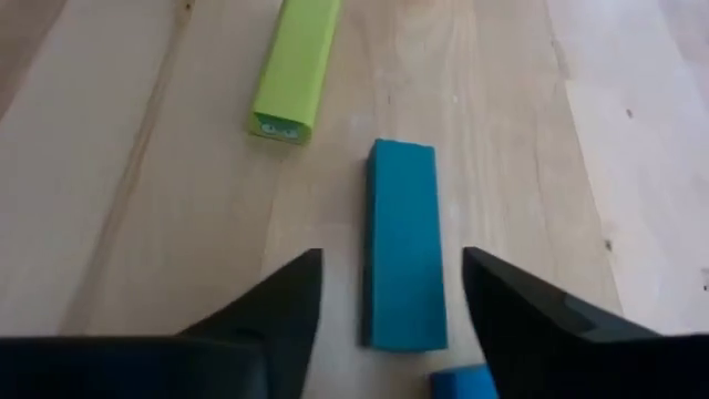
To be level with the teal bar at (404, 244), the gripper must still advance 11 millimetres.
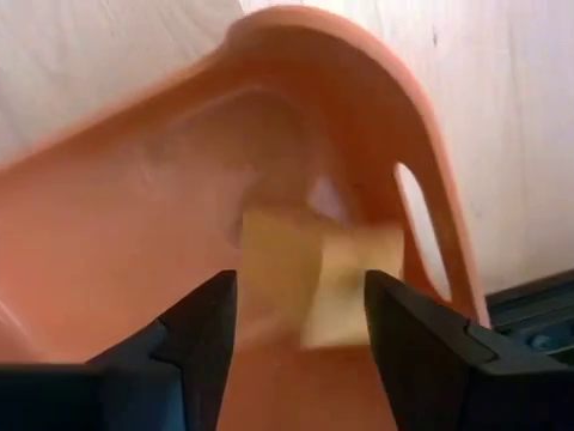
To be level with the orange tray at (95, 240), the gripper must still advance 67 millimetres.
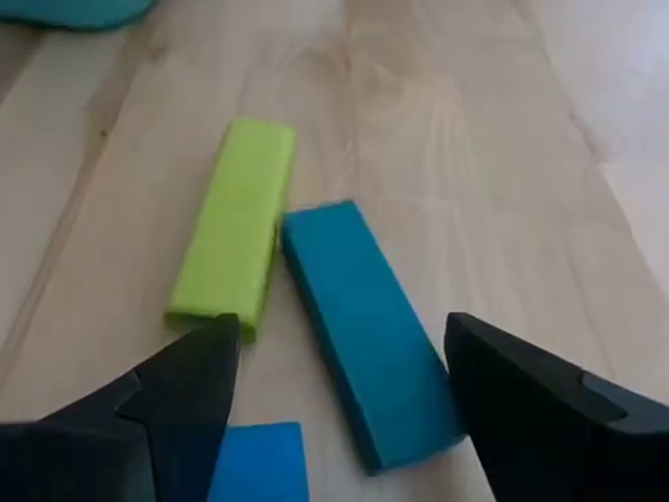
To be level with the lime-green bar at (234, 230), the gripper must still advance 27 millimetres.
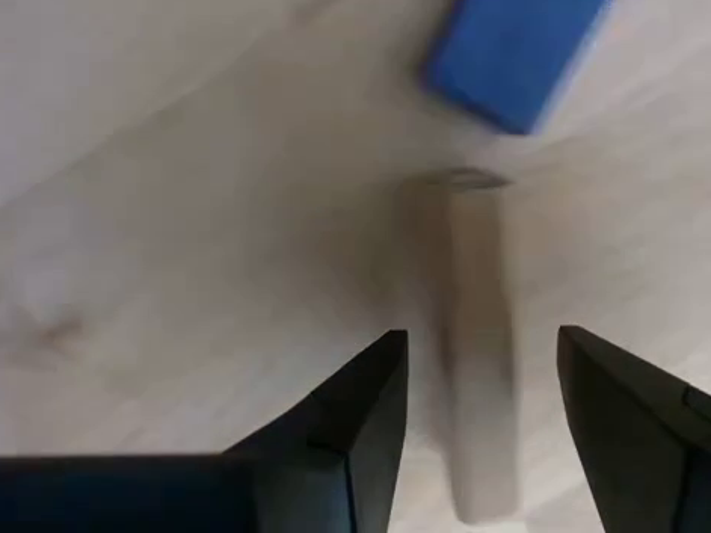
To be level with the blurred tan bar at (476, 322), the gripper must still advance 15 millimetres.
